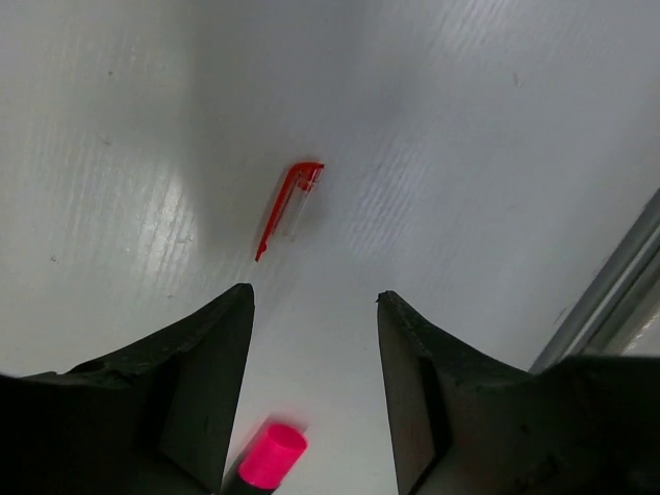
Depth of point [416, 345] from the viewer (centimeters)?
9.0 centimeters.
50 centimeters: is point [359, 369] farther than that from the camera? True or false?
False
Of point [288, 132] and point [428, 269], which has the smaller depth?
Point [288, 132] sits closer.
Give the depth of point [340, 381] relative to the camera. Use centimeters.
Point [340, 381] sits about 22.5 centimeters away.
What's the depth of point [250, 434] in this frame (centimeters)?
Around 22.7 centimeters.
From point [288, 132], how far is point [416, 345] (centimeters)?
Best guess: 10.7 centimeters.
